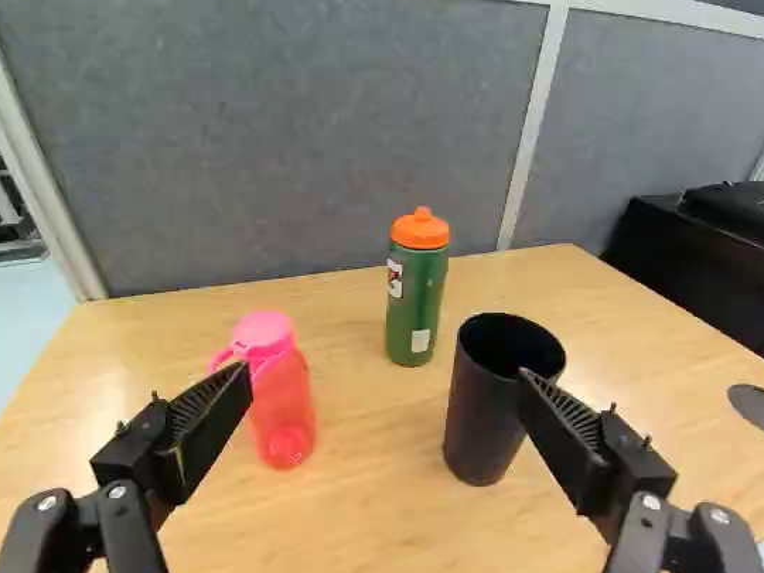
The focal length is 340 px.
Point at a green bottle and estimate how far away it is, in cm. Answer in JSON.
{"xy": [416, 299], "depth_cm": 41.9}
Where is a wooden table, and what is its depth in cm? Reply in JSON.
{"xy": [343, 538], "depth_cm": 30.9}
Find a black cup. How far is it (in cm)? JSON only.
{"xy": [483, 432], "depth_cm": 29.6}
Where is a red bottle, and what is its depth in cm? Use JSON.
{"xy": [286, 403], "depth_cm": 31.7}
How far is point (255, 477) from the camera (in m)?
0.35
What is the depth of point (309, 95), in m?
0.55
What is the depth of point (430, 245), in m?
0.38
